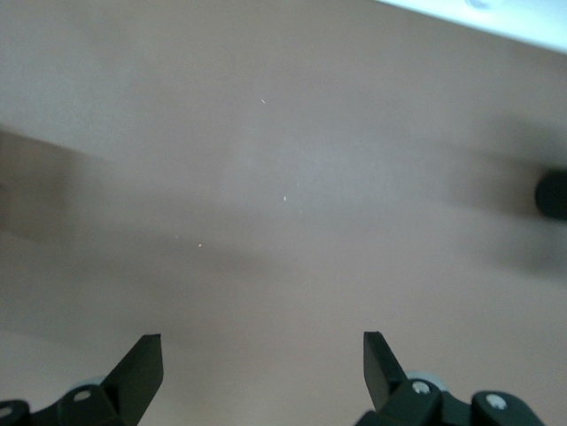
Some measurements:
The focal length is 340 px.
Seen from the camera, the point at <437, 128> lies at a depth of 596mm.
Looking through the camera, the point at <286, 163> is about 602mm away.
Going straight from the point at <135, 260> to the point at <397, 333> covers 495mm.
